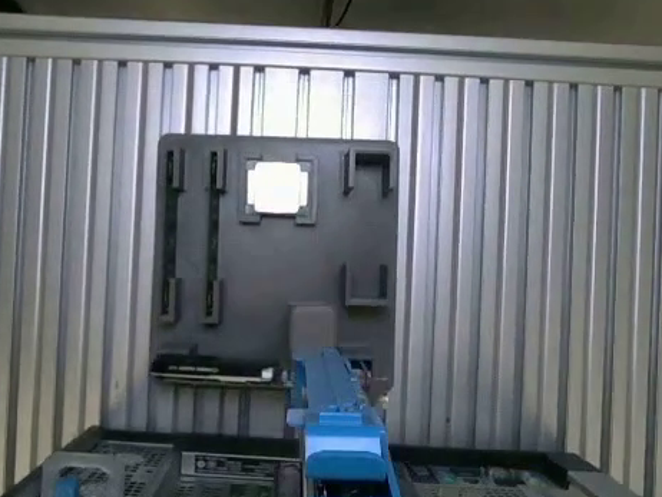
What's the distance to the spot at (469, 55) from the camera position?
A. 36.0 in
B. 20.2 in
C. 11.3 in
B. 20.2 in
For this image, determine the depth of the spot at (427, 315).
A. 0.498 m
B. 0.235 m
A. 0.498 m
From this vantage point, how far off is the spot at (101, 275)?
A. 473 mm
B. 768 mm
A. 473 mm
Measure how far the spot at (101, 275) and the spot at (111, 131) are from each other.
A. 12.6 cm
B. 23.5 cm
A. 12.6 cm
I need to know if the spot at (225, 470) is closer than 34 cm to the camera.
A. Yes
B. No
B. No
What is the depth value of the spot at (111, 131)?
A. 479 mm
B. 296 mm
A. 479 mm
